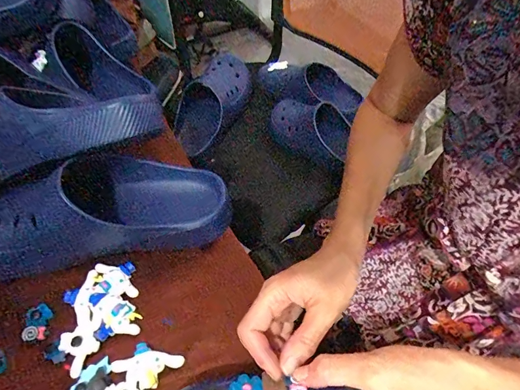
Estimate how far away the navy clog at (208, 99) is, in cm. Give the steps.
Endpoints: (245, 64), (177, 140)
Physical size ≈ 22.8 cm
Size in the image = √((245 − 177)² + (140 − 64)²) = 102 px
Focal length ≈ 370 px
Depth = focal length × physical size ÷ size in the image = 370 × 22.8 ÷ 102 = 82.7 cm
